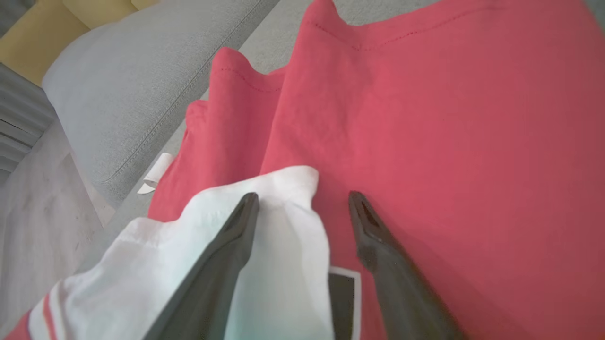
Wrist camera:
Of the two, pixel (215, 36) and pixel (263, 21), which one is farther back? Pixel (215, 36) is the farther one.
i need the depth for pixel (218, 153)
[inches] About 4.8 in from the camera.
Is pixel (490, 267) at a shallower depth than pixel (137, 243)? Yes.
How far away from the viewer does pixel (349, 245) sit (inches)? Around 3.5 in.
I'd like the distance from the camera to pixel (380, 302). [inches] Roughly 2.8 in.
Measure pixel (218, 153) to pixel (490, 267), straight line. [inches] Approximately 4.8 in.
